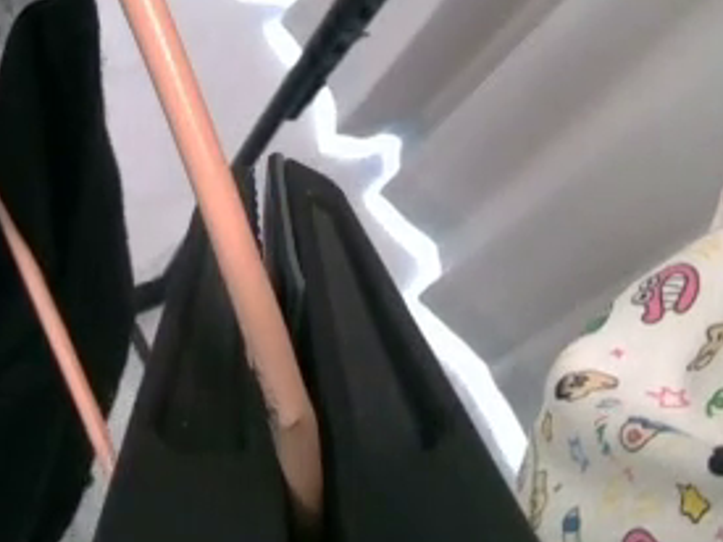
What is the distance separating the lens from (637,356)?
0.682 meters

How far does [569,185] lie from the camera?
1.320 meters

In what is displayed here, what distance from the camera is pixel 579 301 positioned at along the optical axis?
4.476ft

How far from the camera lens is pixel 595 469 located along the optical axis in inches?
23.83

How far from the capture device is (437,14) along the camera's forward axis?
4.549 ft

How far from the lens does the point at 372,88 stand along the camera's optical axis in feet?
5.048

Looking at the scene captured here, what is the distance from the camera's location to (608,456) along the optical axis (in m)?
0.592

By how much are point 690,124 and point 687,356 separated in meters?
0.583

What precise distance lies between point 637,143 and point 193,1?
86.5cm

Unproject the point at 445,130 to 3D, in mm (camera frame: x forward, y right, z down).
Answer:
(1476, 136, -240)

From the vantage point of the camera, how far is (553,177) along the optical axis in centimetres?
134.0

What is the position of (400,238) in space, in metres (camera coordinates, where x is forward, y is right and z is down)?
(1.565, 0.064, -0.062)

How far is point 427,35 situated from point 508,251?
37.5 centimetres

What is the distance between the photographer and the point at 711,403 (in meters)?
0.619

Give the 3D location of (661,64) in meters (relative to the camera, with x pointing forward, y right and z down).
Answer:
(1.169, 0.379, -0.270)
